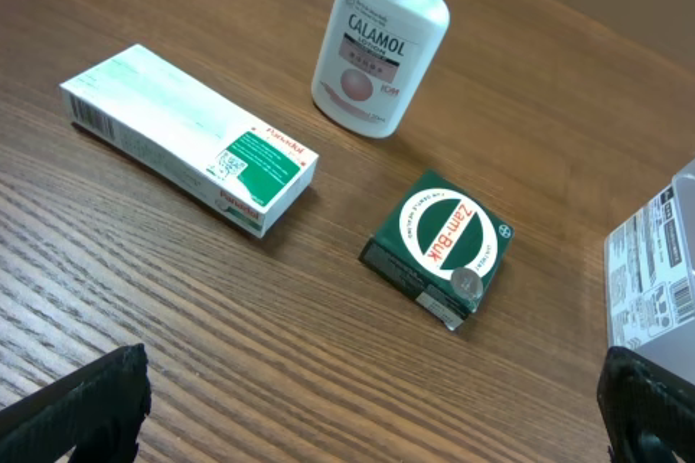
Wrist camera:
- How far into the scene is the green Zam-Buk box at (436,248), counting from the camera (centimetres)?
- approx. 24.0 centimetres
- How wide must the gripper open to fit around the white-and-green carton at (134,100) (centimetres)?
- approx. 5.1 centimetres
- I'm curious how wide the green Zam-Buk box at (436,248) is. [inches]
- approx. 2.4 inches
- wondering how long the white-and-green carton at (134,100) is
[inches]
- approx. 4.8 inches
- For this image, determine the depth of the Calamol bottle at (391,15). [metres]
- approx. 0.239 metres
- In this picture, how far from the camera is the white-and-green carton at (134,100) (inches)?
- approx. 9.1 inches
